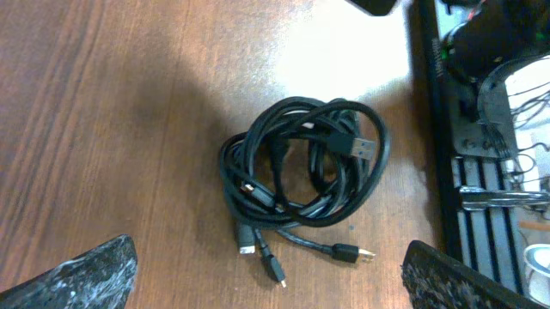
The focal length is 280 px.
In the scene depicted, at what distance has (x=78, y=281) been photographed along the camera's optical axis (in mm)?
66

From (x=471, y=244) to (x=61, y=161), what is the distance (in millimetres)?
340

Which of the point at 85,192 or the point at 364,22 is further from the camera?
the point at 364,22

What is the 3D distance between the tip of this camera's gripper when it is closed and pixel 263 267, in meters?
0.136

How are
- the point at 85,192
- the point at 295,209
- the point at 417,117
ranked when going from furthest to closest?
the point at 417,117, the point at 85,192, the point at 295,209

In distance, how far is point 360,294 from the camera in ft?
0.746

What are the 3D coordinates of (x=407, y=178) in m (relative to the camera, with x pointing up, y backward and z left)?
(-0.022, -0.261, -0.124)

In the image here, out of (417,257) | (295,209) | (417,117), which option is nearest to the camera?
(417,257)

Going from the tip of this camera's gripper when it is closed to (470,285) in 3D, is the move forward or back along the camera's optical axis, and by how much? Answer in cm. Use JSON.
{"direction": "back", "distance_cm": 2.9}

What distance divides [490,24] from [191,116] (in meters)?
0.255

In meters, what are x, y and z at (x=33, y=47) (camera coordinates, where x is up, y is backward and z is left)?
(0.090, -0.232, 0.203)

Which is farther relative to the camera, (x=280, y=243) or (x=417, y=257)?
(x=280, y=243)

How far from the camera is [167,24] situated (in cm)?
25.8

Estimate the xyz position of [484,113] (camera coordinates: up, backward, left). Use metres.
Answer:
(0.038, -0.254, -0.192)

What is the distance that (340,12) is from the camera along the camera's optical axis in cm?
29.7

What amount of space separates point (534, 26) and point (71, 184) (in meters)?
0.354

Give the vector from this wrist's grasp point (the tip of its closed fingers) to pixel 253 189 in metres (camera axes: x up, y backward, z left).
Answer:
(0.010, -0.097, 0.014)

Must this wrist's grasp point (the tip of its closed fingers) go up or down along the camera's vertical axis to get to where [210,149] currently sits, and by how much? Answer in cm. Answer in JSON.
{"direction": "up", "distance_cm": 3.8}

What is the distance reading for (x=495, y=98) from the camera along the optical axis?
262 millimetres

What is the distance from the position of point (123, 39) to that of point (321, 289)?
0.275 meters

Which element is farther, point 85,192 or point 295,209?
point 85,192

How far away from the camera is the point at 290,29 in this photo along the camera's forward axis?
28.0 centimetres

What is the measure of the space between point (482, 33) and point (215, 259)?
0.284 meters

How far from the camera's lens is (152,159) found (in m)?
0.226

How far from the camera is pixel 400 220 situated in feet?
0.818

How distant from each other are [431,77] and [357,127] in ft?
0.388

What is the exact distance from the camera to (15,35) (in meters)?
0.232
